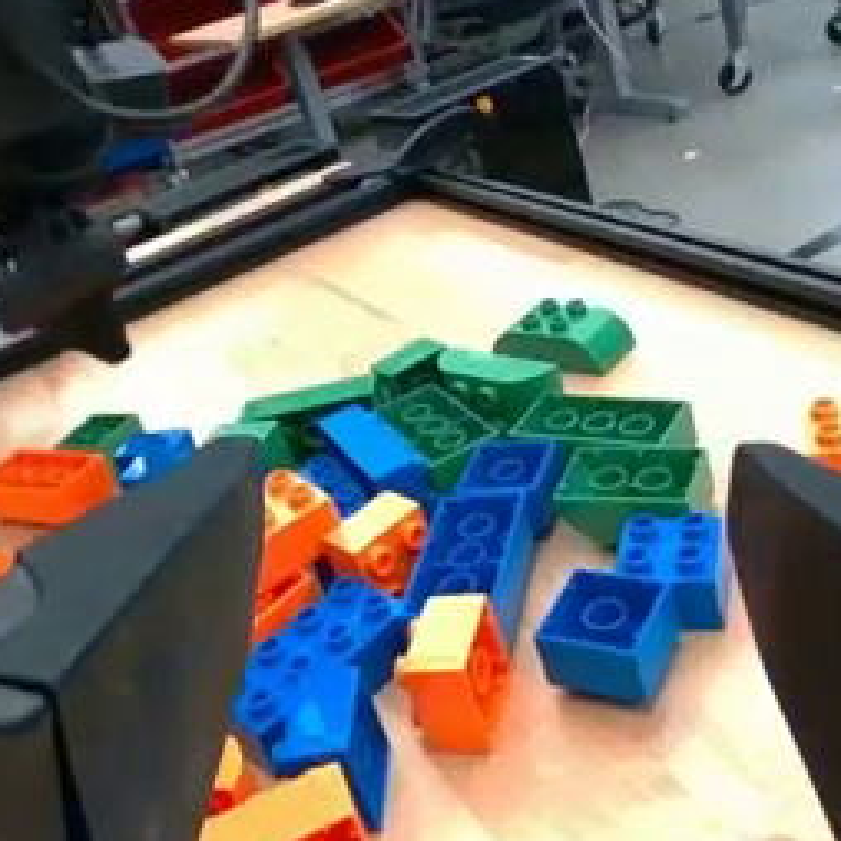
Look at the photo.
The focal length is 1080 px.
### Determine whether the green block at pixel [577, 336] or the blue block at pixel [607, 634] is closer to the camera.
blue block

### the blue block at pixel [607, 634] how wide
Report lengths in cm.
3.8

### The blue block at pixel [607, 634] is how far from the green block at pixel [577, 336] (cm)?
20.4

